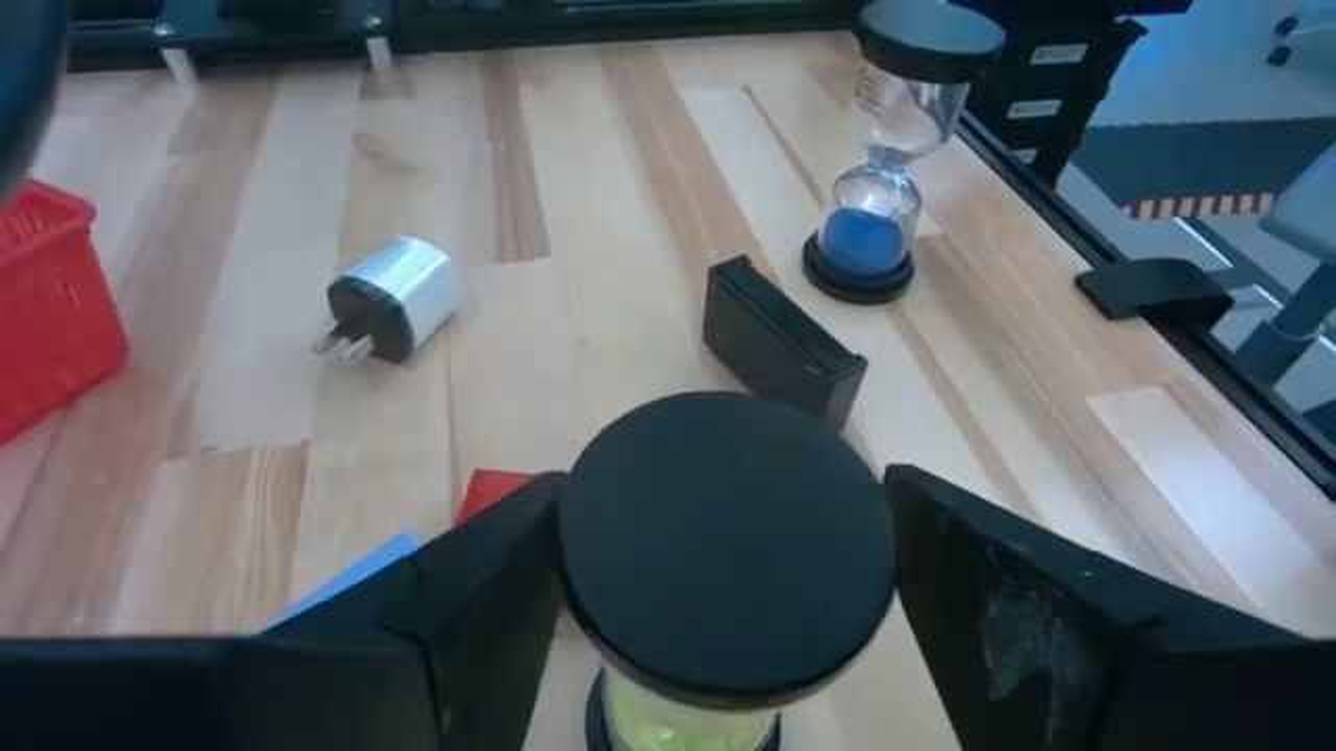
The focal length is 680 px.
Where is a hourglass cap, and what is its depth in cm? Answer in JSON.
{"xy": [929, 40], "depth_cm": 20.4}
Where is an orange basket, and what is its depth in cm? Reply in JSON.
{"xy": [63, 334], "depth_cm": 20.9}
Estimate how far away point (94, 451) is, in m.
0.209
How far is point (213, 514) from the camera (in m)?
0.197
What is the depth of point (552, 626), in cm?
9.4
